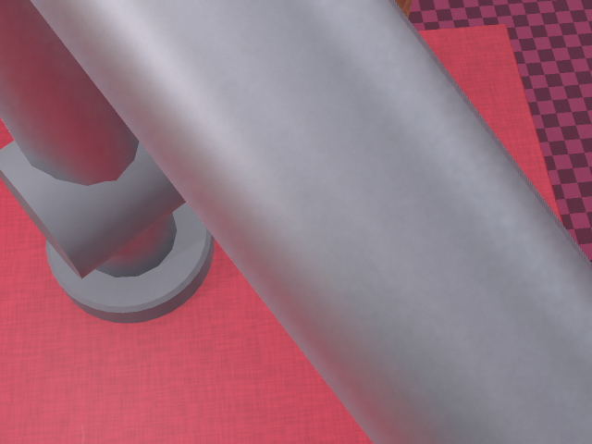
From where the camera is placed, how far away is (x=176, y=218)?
2.257 feet

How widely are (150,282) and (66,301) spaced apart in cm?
8.7

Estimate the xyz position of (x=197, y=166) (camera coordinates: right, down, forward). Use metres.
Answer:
(-0.025, -0.014, 0.203)

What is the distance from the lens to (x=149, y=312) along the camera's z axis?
26.09 inches

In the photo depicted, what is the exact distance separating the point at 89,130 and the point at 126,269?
185 mm

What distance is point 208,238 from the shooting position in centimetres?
68.2

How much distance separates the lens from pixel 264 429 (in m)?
0.64

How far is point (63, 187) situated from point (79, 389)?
0.691 ft

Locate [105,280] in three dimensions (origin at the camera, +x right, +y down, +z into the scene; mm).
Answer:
(-160, 49, 662)

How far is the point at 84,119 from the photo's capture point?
483 mm

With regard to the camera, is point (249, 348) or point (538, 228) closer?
point (538, 228)

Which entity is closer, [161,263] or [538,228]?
[538,228]

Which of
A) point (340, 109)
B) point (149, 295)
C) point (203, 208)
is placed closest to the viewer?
point (340, 109)

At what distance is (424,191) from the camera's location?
0.633 feet

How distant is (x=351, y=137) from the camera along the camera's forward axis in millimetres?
190

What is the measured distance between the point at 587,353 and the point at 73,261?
41.2 cm

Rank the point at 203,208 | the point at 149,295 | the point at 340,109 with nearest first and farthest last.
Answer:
the point at 340,109, the point at 203,208, the point at 149,295

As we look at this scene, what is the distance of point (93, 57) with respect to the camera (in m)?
0.21

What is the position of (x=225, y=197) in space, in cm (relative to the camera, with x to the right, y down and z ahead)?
(-1.8, -0.6, 20.2)

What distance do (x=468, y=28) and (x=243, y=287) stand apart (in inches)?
14.62

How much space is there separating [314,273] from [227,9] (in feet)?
0.22

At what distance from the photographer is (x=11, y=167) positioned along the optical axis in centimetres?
52.6

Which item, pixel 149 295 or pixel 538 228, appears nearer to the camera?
pixel 538 228
